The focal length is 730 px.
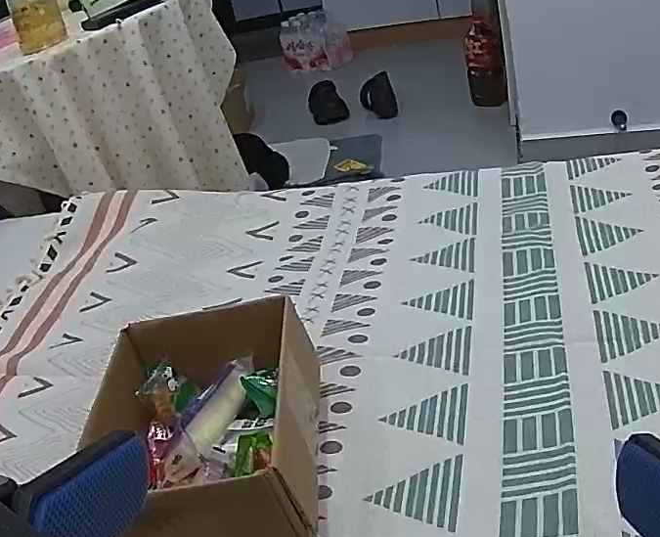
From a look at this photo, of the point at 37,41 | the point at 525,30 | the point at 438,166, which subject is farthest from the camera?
the point at 438,166

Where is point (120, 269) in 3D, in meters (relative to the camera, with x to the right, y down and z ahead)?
(-0.274, 0.002, 0.930)

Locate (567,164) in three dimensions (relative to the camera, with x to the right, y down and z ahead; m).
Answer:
(0.296, -0.130, 0.873)

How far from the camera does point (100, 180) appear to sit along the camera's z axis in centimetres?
115.9

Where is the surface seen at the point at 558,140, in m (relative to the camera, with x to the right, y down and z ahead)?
(0.594, -0.335, 1.821)

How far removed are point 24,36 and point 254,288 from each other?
62.3 cm

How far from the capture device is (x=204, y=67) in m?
1.280

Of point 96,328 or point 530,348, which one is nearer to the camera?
point 530,348

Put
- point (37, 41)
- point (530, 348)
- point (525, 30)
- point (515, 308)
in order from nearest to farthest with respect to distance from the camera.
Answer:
point (530, 348) < point (515, 308) < point (37, 41) < point (525, 30)

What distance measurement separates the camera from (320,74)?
2817mm

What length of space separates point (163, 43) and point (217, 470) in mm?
865

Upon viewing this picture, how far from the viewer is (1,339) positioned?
0.844 meters

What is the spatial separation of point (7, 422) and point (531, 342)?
53.0 cm

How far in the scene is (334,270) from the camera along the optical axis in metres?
0.805

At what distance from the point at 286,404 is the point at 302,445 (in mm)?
37

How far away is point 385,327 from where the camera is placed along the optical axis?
0.692m

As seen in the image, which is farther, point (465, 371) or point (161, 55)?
point (161, 55)

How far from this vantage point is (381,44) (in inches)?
117.09

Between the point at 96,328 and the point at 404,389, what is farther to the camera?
the point at 96,328

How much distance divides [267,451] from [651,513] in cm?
39.4

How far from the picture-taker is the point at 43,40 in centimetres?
108.3

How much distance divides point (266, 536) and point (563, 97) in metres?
1.581

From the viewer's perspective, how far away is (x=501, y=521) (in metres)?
0.470
